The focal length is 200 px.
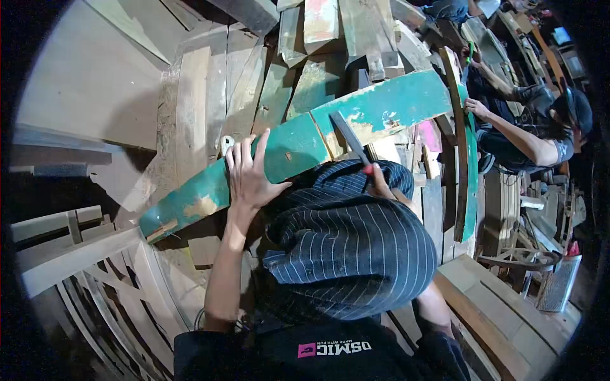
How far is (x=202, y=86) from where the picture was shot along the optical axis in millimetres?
475

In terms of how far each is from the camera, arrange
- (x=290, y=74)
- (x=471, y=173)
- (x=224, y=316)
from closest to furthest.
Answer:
1. (x=224, y=316)
2. (x=290, y=74)
3. (x=471, y=173)

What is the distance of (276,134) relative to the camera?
14.16 inches

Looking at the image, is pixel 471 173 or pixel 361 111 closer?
pixel 361 111

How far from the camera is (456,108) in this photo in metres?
0.622

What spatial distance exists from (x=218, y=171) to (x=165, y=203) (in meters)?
0.201

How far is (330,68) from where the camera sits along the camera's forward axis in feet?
1.382

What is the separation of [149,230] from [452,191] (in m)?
1.224

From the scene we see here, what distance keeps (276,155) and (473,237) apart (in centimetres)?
111.0

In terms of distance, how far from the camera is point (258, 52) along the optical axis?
1.832 ft

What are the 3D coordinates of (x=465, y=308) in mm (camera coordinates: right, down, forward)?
(536, 411, 411)

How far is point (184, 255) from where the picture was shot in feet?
1.781

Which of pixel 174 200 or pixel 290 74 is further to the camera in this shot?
pixel 290 74

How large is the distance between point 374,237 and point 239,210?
0.830 feet

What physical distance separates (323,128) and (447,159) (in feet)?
2.507

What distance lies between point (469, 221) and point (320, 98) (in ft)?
2.531

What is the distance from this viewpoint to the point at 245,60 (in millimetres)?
549

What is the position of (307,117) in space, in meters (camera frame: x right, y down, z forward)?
(-0.003, -0.133, 0.345)

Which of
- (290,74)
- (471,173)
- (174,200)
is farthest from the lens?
(471,173)

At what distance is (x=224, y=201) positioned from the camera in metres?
0.394

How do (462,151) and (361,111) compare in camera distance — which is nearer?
(361,111)

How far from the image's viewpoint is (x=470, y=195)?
0.619 meters

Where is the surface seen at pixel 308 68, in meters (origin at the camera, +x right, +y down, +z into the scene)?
(-0.001, -0.307, 0.432)
